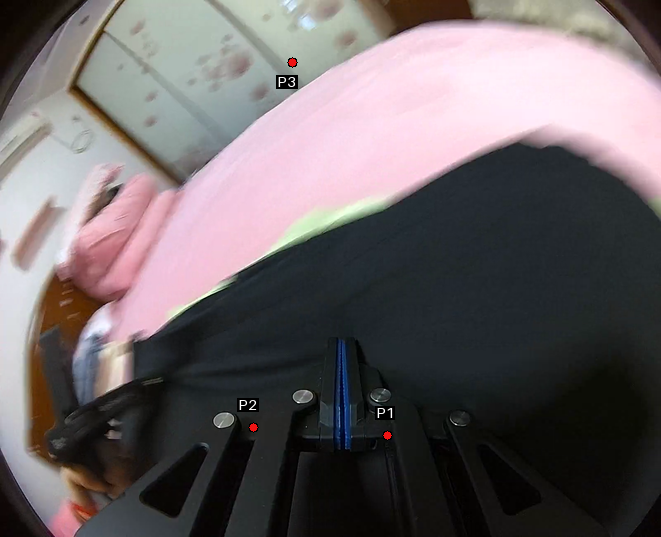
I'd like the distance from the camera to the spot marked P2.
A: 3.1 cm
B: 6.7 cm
B
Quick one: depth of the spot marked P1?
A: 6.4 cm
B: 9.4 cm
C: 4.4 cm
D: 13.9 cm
A
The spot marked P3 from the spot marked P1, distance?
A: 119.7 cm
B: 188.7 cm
B
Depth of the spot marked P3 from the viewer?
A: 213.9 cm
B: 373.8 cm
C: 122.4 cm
C
